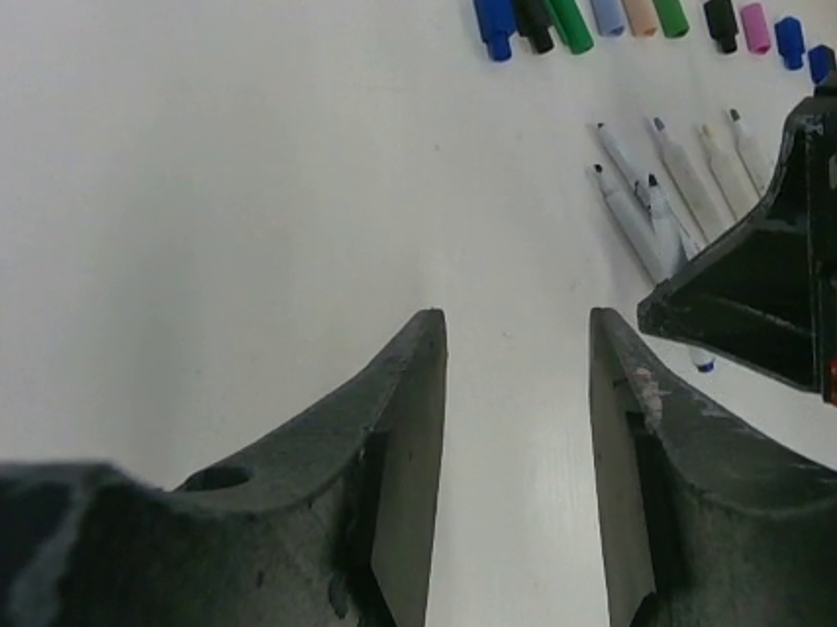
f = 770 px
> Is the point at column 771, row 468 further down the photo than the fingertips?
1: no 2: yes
2
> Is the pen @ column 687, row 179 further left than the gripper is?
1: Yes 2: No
2
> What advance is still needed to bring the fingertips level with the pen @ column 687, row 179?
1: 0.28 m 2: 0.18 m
2
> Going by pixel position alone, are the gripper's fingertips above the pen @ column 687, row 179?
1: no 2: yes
1
